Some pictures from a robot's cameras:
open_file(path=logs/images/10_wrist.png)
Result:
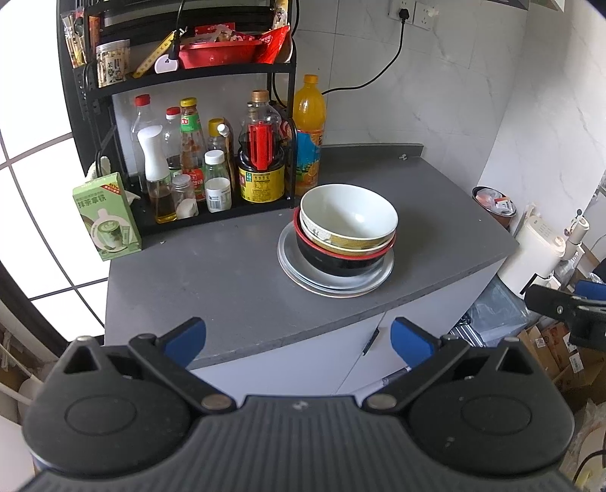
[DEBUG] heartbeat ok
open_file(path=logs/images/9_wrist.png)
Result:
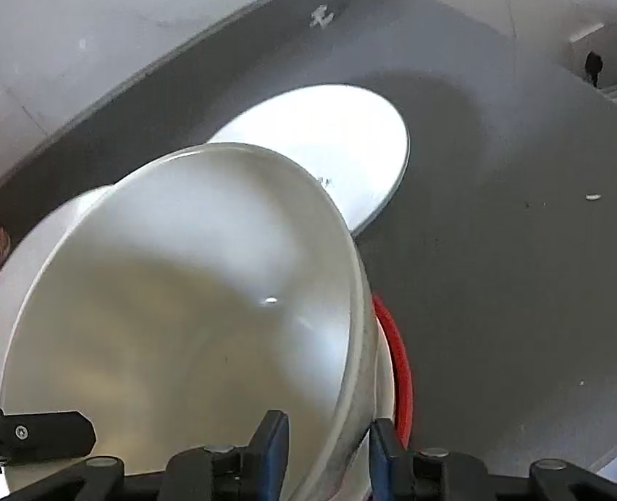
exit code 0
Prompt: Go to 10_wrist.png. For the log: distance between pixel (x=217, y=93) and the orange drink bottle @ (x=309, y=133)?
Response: about 25.6 cm

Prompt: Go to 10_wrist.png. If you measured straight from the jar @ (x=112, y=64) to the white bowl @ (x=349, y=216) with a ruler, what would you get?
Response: about 53.4 cm

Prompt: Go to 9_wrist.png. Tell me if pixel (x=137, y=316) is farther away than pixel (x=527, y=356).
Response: nope

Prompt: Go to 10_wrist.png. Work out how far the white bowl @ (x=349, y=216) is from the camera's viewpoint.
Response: about 50.0 cm

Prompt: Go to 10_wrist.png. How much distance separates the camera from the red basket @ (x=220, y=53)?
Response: about 39.1 cm

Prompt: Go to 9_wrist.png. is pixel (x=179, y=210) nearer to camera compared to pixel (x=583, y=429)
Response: yep

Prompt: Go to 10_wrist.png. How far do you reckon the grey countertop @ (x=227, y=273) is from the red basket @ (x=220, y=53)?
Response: about 40.3 cm

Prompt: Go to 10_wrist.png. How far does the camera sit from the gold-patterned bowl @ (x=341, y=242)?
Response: about 38.4 cm

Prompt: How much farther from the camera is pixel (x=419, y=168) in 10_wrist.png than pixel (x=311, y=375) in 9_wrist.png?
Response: 68.6 cm

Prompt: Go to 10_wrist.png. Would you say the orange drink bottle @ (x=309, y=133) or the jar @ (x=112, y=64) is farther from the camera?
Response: the orange drink bottle

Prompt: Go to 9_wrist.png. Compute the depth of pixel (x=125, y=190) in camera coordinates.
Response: about 19.0 cm

